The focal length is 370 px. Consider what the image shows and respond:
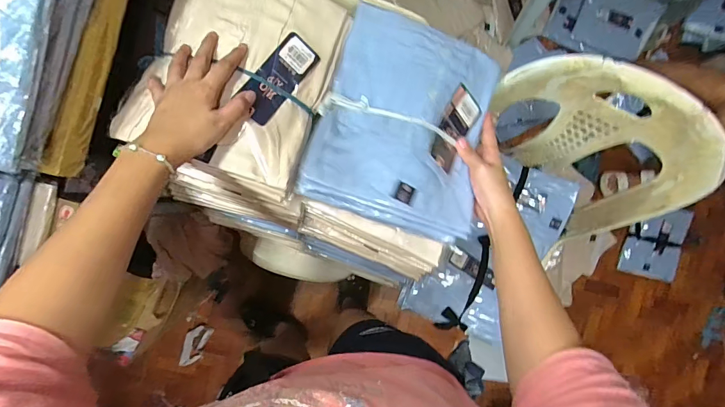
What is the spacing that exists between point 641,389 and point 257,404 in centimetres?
162.4

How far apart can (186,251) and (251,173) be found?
0.480 m

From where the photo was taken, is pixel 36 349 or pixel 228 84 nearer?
pixel 36 349

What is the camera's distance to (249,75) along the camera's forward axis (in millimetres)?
436

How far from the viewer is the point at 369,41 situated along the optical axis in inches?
18.44

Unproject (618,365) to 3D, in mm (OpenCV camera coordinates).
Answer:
(953, 604, 1329)

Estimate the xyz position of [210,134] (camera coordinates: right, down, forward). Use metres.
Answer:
(-0.159, -0.073, 0.392)

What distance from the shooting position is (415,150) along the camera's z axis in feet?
1.427

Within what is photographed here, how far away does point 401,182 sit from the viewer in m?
0.425

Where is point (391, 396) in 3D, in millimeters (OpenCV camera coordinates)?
(21, 138, 261)

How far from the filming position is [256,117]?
0.434 m

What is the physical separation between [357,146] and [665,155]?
0.507 meters

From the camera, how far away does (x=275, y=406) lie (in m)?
0.246

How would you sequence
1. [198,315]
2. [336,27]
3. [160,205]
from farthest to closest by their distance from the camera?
[198,315] > [160,205] > [336,27]

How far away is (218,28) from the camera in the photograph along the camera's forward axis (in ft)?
1.446

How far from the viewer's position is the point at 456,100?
47.8 cm

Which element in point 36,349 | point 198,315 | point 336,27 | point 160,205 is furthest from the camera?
point 198,315

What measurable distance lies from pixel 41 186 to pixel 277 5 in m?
0.329

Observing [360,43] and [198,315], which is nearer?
[360,43]

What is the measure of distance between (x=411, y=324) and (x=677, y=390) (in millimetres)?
1023

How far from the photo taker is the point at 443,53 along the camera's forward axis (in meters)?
0.479

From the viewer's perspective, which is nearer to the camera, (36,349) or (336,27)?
(36,349)

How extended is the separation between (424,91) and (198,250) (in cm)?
62.0
